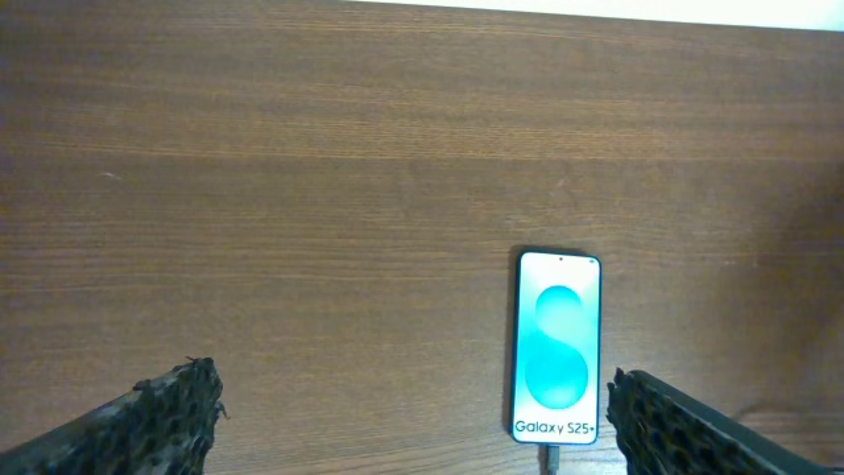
hand lateral shift for the slim blue-screened smartphone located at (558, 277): 12 centimetres right.
forward gripper travel left to the slim blue-screened smartphone: 25 centimetres.
